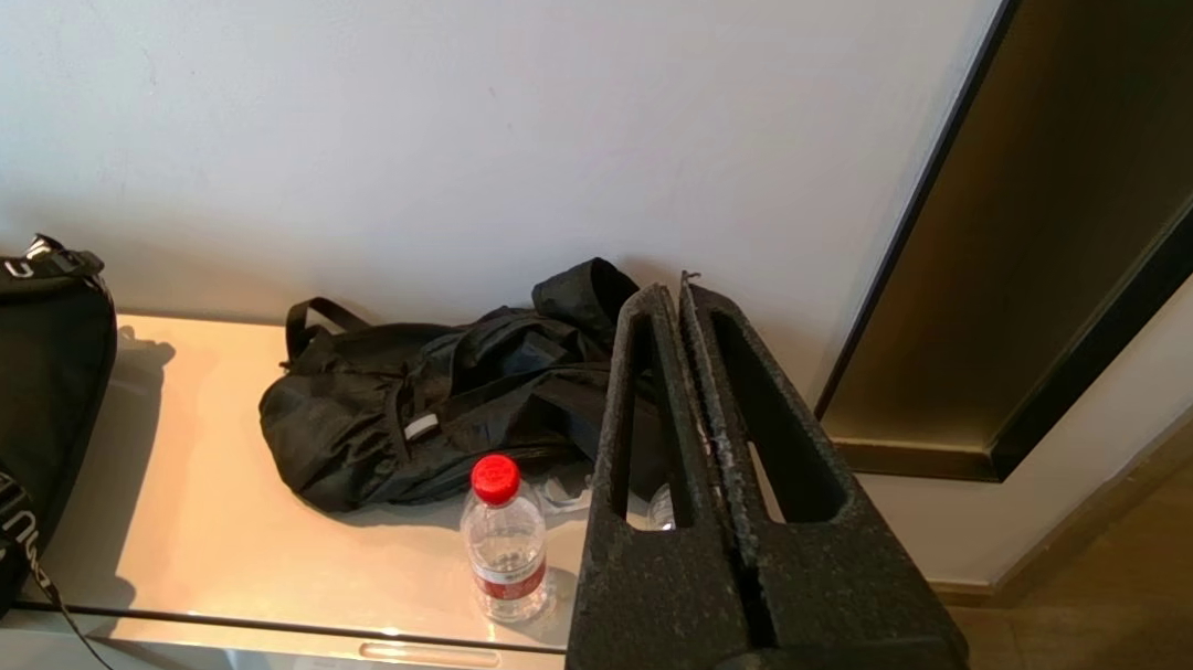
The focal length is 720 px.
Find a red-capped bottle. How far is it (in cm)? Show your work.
Pixel: (503, 519)
Edge pixels: (467, 546), (545, 528)
Size in the image = sqrt((545 - 467)^2 + (546 - 528)^2) = 80 px
Physical size ≈ 6.0 cm
Depth = focal length * physical size / size in the image = 720 * 6.0 / 80 = 54.0 cm
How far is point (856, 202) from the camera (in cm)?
67.2
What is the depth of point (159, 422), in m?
0.79
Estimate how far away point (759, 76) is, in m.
0.59
